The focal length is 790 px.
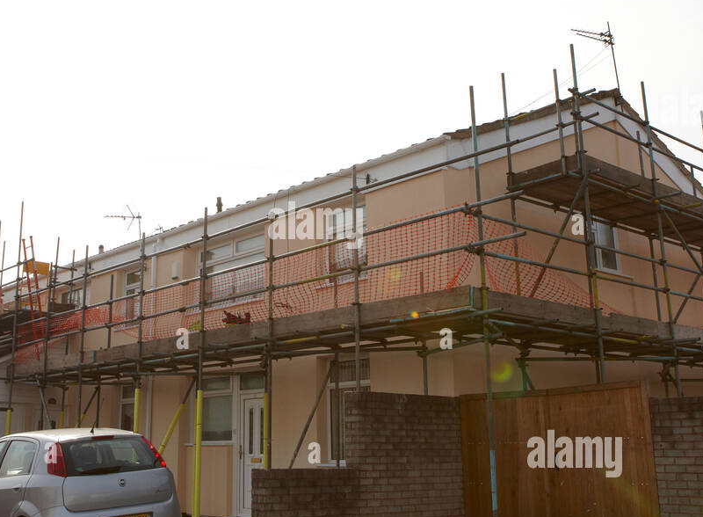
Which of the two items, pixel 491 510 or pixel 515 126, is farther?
pixel 515 126

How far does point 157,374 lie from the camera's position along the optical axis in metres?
13.9

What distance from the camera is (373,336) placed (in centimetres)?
1031

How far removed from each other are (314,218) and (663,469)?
22.9ft

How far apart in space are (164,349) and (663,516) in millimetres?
7930

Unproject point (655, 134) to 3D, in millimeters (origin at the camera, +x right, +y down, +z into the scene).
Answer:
(5298, -2172, 14170)

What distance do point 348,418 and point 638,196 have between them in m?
5.76

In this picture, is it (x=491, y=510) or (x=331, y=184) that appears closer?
(x=491, y=510)

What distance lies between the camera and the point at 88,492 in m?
7.68

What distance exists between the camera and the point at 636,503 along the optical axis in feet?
28.4

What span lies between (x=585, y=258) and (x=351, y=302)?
12.9 feet

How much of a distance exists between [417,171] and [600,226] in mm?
4603

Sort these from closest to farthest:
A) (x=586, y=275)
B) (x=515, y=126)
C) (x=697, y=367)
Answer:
(x=586, y=275) < (x=515, y=126) < (x=697, y=367)

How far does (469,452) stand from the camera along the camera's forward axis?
1023cm

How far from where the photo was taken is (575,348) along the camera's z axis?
1125 centimetres

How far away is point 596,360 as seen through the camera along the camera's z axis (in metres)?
11.7

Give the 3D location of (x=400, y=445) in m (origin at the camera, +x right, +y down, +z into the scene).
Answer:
(0.58, 2.25, 9.57)

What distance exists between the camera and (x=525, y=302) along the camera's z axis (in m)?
9.21

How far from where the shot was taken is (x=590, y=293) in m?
11.2

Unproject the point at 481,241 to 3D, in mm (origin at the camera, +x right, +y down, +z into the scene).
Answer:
(1455, -192, 9024)

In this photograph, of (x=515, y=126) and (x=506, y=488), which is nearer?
(x=506, y=488)

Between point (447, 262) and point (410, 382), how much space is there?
6.67ft

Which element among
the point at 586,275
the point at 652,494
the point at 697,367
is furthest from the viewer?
the point at 697,367
